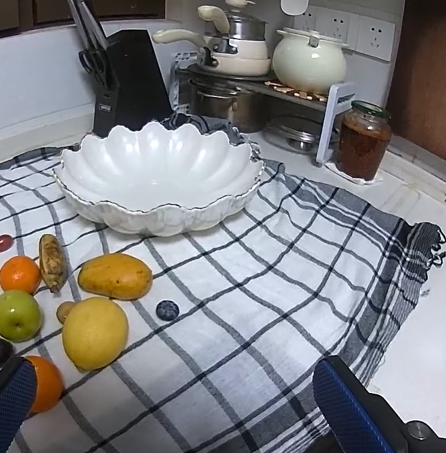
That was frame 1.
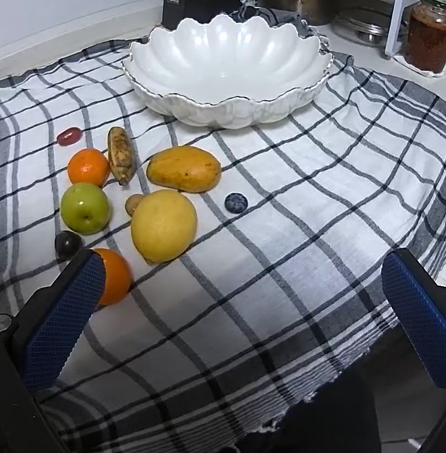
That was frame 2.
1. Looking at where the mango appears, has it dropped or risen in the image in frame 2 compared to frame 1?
risen
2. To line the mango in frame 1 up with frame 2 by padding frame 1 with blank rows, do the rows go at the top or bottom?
bottom
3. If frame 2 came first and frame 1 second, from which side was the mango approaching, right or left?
right
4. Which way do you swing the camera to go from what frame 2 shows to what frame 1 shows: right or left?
right
